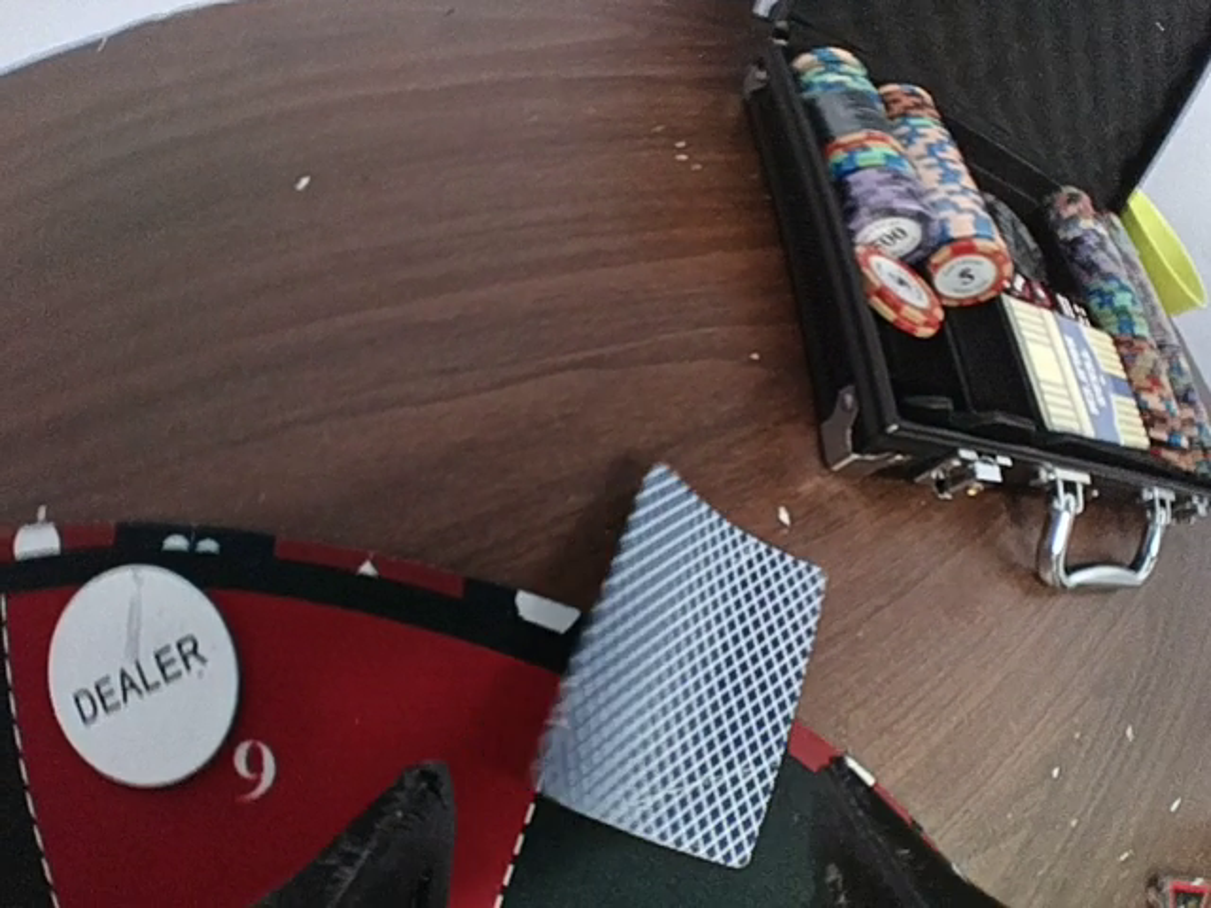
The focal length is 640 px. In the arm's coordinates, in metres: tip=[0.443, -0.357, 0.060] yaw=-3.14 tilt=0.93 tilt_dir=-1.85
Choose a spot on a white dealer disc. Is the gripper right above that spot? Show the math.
White dealer disc: pixel (144, 670)
Going straight down, the gripper lands at: (572, 787)
Error right in the picture ≈ -0.095 m
Error up in the picture ≈ 0.014 m
Picture right, in the arm's axes = (cos(yaw), sin(yaw)) = (cos(-3.14), sin(-3.14)) = (-1.000, -0.002)
Picture up, in the arm's axes = (-sin(yaw), cos(yaw)) = (0.002, -1.000)
Move = error right × picture right + error up × picture up = -0.095 × (-1.000, -0.002) + 0.014 × (0.002, -1.000) = (0.095, -0.014) m
Goal = tip + move = (0.443, -0.357) + (0.095, -0.014) = (0.538, -0.371) m
Distance to move = √(0.095² + (-0.014)²) = 0.096 m
Lined up (within 0.02 m)? 0.096 ≥ 0.02, so no
